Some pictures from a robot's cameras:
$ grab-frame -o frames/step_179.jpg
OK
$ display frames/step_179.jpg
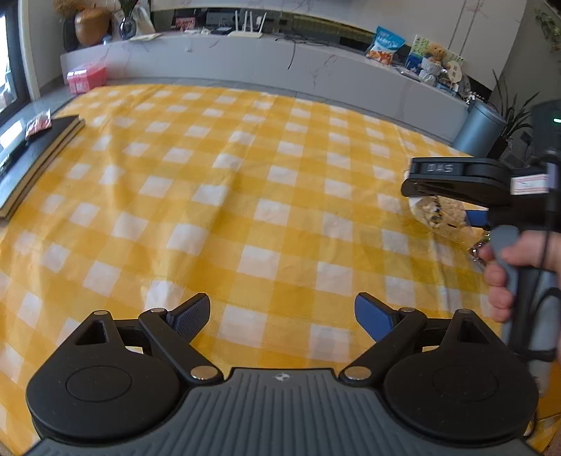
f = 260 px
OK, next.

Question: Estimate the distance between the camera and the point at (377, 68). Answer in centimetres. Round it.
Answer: about 121 cm

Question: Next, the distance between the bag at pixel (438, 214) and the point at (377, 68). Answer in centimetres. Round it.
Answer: about 142 cm

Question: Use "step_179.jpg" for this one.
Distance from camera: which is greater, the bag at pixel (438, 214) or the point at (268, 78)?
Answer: the point at (268, 78)

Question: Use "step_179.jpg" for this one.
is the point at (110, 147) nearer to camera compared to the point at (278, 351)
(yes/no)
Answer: no

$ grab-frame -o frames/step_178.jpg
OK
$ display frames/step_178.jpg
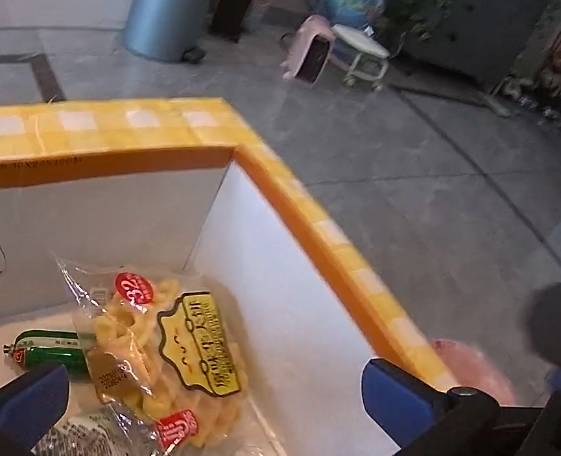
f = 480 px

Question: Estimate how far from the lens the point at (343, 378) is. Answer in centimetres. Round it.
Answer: about 22 cm

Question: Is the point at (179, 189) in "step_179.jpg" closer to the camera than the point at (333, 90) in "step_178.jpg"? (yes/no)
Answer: yes

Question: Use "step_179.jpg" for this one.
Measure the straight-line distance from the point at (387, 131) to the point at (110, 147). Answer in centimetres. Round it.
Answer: about 43 cm

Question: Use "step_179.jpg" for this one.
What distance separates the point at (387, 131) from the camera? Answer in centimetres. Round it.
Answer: about 40 cm

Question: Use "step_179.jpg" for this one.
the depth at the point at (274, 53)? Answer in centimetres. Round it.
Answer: about 126 cm

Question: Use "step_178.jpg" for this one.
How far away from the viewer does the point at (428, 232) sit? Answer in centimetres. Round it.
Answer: about 135 cm

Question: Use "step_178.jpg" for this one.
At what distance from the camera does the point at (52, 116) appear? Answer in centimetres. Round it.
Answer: about 38 cm

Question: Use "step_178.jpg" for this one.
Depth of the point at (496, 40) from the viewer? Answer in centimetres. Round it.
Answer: about 265 cm

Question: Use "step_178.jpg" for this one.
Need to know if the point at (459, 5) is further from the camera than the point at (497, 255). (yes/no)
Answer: yes

